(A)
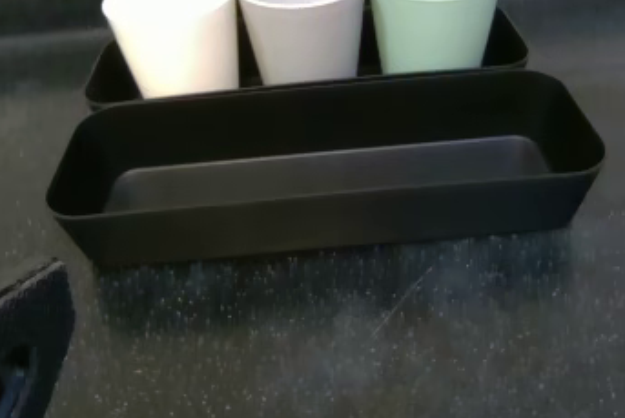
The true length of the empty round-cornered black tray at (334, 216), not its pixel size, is 270mm.
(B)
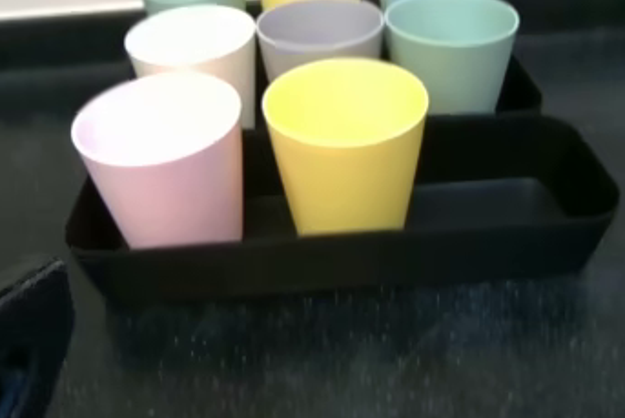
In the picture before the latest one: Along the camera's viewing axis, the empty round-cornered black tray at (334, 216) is 278mm out.
